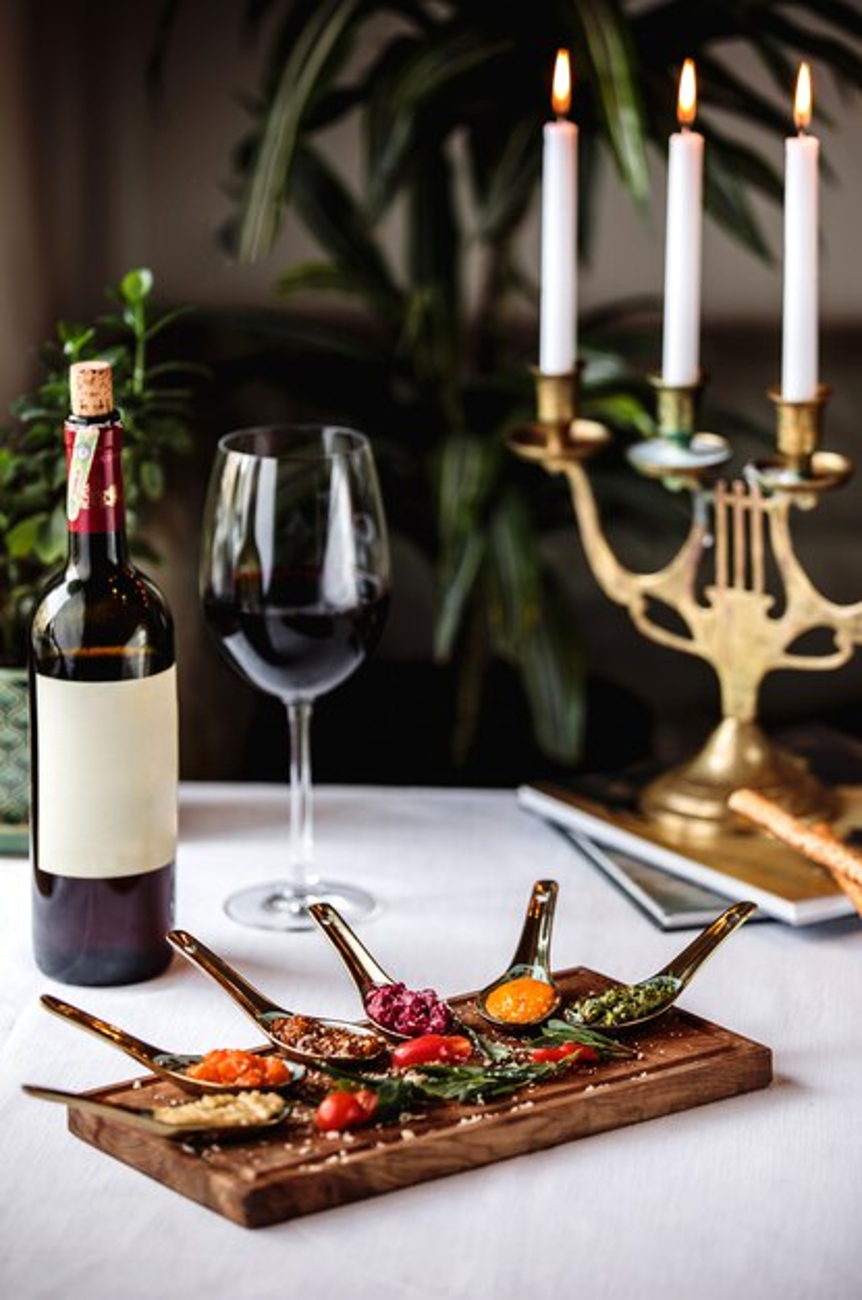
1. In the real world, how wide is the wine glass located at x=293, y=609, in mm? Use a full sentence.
In reality, the wine glass located at x=293, y=609 is 100 mm wide.
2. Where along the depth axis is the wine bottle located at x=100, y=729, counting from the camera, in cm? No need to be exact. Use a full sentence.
From the lens, the wine bottle located at x=100, y=729 is about 161 cm away.
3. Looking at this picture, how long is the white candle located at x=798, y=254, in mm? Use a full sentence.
The longest measurement of the white candle located at x=798, y=254 is around 197 mm.
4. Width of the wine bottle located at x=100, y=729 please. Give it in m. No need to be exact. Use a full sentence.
In reality, the wine bottle located at x=100, y=729 is 0.08 m wide.
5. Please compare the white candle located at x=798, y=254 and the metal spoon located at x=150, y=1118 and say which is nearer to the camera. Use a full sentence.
Comparing the white candle located at x=798, y=254 with the metal spoon located at x=150, y=1118, the nearer to the camera is the metal spoon.
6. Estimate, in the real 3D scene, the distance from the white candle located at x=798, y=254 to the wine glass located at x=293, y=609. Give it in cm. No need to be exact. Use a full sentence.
The distance of the white candle located at x=798, y=254 from the wine glass located at x=293, y=609 is about 38 cm.
